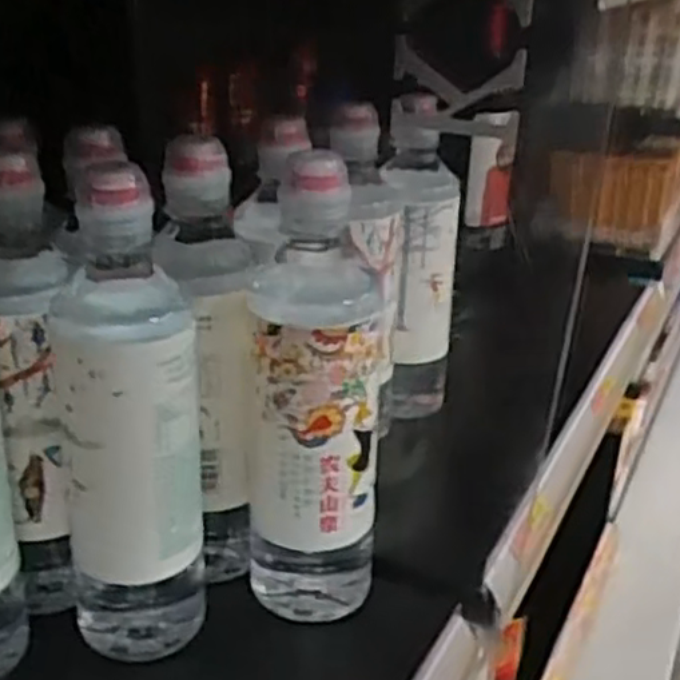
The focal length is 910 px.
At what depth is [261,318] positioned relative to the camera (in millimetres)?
397

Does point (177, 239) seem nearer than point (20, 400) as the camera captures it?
No

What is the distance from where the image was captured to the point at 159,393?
0.38 m

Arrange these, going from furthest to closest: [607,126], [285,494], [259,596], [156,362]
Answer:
[607,126] > [259,596] > [285,494] > [156,362]

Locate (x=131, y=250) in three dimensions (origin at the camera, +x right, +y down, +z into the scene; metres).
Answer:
(-0.087, -0.037, 0.373)

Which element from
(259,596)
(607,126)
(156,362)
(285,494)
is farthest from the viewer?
(607,126)

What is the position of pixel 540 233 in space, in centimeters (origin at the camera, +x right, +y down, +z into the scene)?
(20.5, -11.0, 94.5)

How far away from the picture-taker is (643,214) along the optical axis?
3.066 feet

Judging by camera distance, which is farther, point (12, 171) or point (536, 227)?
point (536, 227)

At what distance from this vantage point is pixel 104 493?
15.43 inches

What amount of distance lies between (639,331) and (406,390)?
258 mm

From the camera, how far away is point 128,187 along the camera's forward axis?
364mm

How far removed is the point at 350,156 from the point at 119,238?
23.4 cm

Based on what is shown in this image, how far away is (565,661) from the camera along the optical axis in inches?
35.13

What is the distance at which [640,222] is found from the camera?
93.8cm

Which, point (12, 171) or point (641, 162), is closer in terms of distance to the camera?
point (12, 171)

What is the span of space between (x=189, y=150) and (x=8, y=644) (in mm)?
252

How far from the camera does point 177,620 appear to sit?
449mm

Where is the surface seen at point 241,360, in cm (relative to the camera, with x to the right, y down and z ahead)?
(-4.7, 1.0, 43.1)

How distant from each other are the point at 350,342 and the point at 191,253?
4.04 inches

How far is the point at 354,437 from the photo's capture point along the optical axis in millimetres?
419

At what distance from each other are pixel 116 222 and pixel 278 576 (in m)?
0.21

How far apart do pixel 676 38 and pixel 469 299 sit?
1.018 feet
